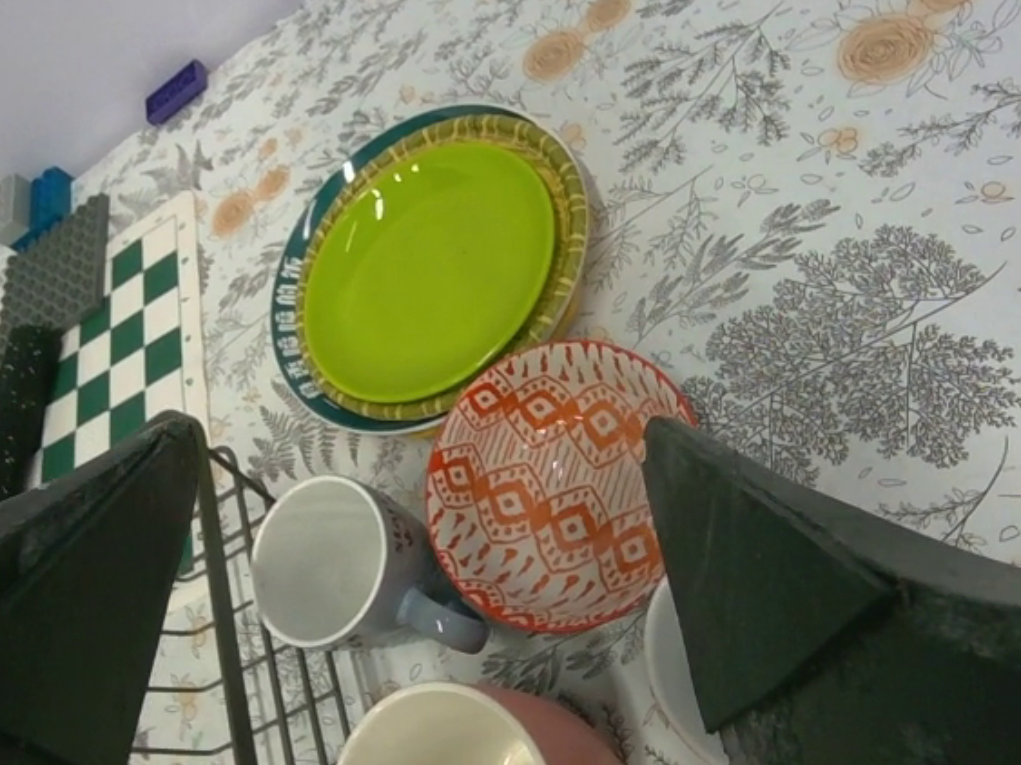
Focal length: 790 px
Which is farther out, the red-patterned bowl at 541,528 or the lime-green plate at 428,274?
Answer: The lime-green plate.
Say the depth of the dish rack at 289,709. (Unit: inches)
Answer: 15.5 in.
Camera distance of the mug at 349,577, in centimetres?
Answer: 34.1 cm.
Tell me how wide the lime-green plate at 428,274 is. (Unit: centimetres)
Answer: 15.0 cm.
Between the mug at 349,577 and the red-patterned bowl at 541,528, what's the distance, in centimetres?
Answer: 8.8 cm.
